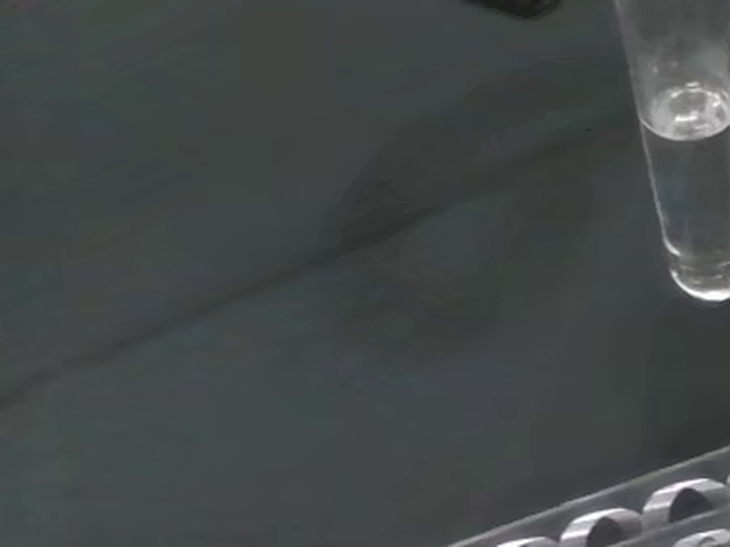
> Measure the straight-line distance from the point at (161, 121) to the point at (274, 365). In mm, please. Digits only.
179
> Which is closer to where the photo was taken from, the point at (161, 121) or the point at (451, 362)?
point at (451, 362)
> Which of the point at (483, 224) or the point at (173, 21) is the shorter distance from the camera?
point at (483, 224)
